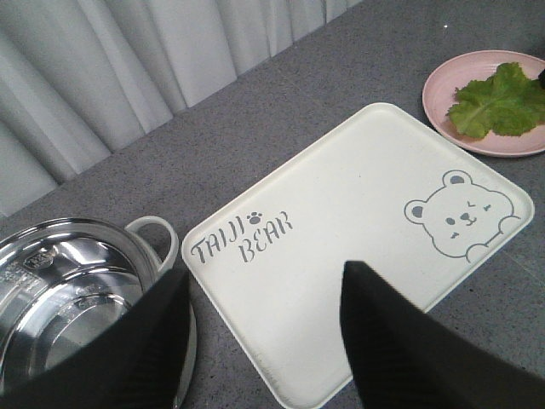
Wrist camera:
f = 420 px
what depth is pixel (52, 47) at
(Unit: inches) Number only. 22
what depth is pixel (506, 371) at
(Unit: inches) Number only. 3
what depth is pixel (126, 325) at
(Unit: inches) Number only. 3
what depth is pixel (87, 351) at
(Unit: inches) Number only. 3
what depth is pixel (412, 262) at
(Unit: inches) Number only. 20
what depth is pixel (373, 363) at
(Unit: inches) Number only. 4
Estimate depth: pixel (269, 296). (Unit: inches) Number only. 20
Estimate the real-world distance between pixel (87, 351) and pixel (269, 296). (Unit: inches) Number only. 18
